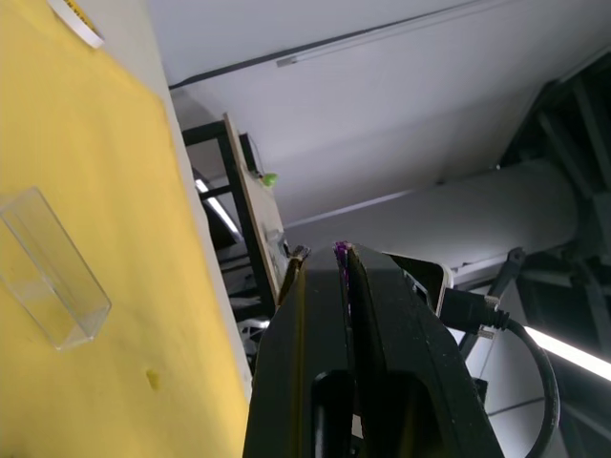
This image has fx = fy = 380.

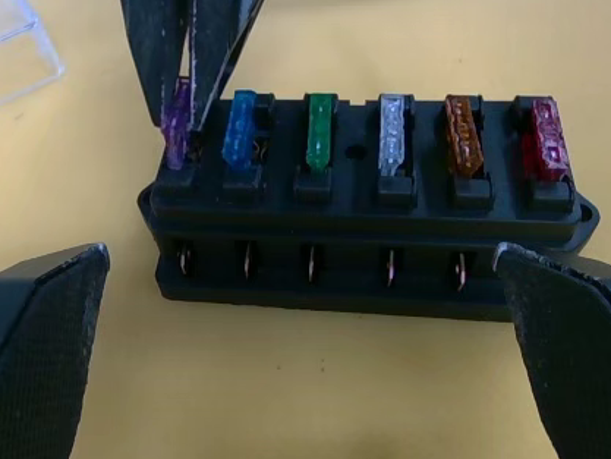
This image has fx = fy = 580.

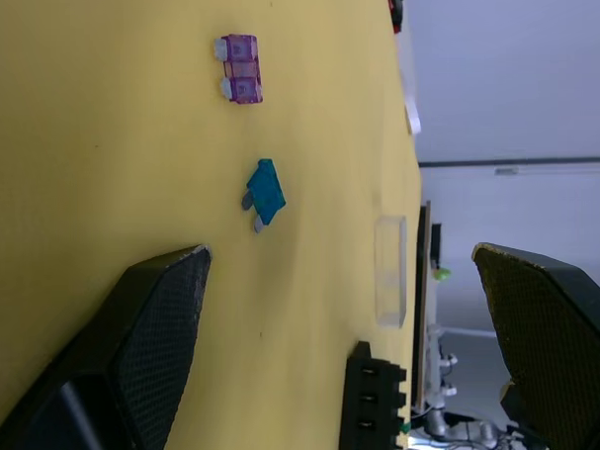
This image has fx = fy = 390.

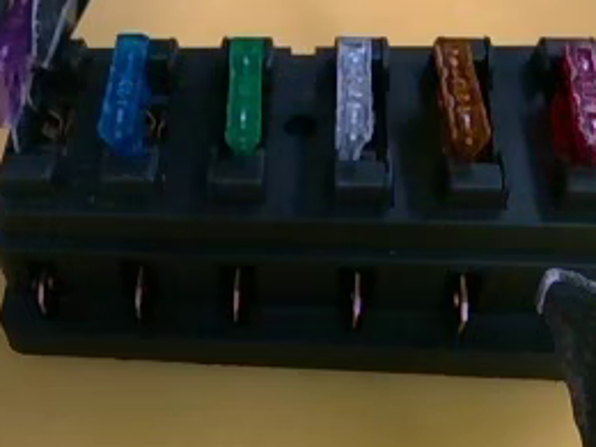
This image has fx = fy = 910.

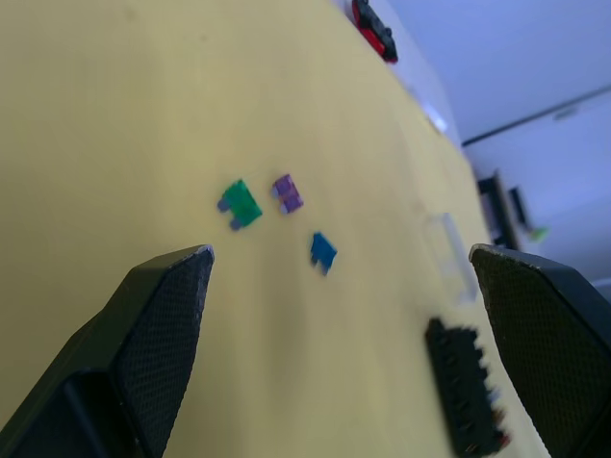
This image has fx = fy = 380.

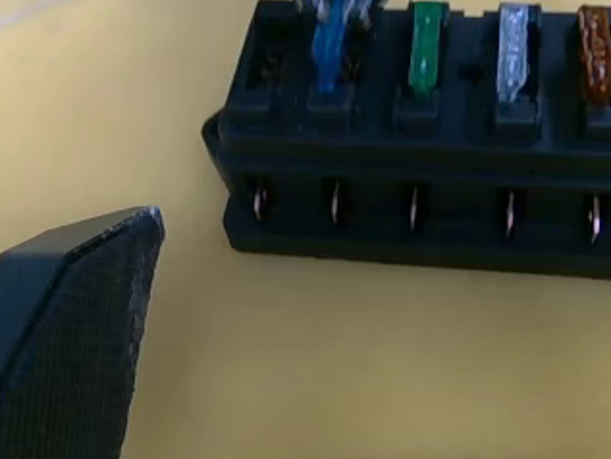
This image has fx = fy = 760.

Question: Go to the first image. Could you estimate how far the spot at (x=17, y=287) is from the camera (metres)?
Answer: about 0.202 meters

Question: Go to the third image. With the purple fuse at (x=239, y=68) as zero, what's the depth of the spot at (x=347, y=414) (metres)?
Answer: about 0.115 meters

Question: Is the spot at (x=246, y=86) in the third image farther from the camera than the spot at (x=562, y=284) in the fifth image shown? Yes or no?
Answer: yes

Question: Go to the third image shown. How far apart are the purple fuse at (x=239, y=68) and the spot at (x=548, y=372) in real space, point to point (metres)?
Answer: about 0.106 meters

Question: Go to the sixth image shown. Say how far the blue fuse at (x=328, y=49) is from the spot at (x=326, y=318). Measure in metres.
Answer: about 0.052 meters

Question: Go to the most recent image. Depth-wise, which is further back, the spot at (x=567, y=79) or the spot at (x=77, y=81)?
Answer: the spot at (x=77, y=81)

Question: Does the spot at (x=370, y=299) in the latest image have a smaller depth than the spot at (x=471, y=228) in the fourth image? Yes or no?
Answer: no

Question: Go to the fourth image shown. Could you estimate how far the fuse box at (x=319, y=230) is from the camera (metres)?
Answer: about 0.129 meters

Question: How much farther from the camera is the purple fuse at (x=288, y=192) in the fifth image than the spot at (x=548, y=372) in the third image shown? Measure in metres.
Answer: 0.140 meters

